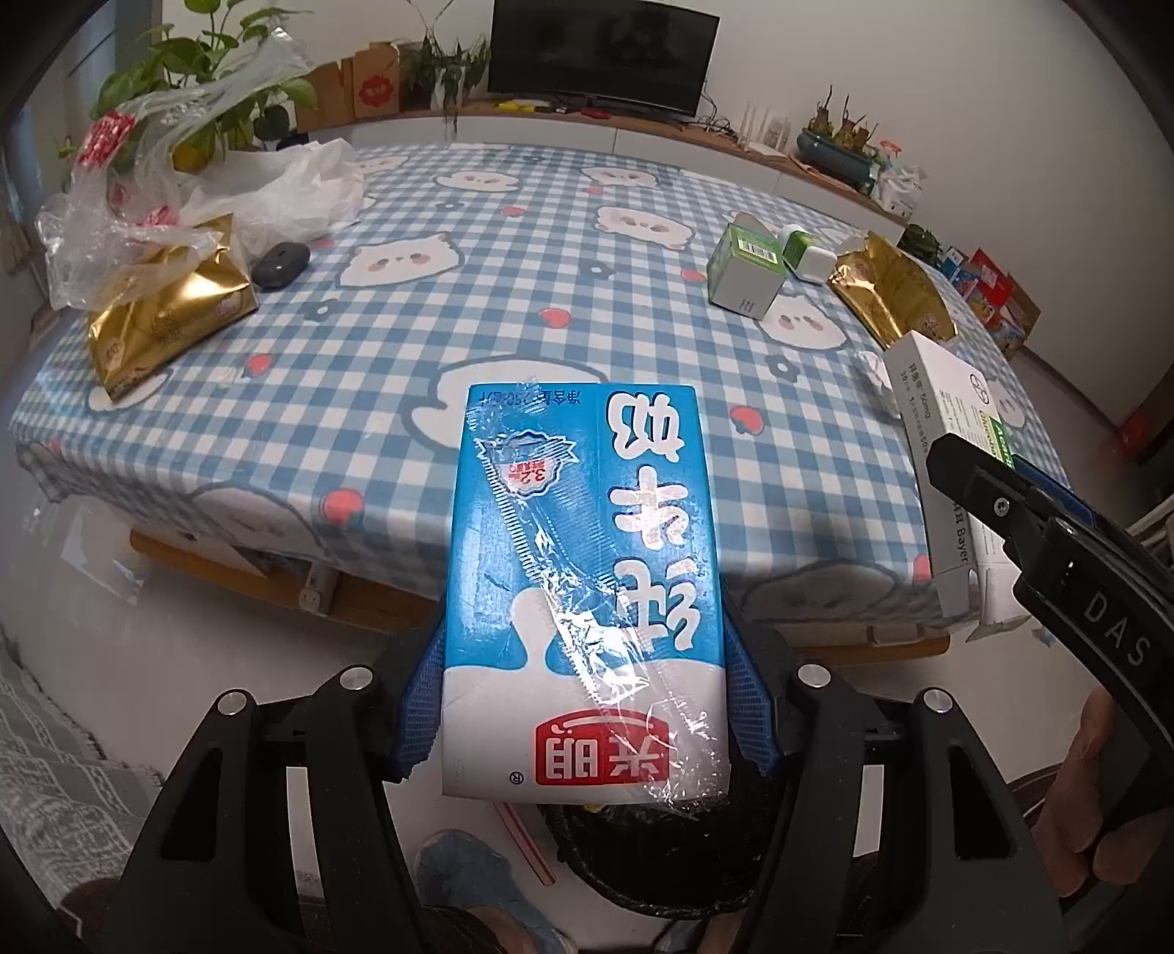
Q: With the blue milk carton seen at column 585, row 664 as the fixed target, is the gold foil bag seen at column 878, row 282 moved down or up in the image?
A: down
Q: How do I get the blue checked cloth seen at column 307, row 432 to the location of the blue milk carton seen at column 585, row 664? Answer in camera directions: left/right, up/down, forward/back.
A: 6.1 inches to the right, 2.6 inches down, 5.1 inches back
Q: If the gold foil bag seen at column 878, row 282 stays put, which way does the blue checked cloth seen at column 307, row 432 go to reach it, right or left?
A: right
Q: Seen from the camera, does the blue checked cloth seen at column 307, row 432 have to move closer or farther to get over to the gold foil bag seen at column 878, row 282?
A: farther
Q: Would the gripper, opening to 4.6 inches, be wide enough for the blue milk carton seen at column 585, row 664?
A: yes
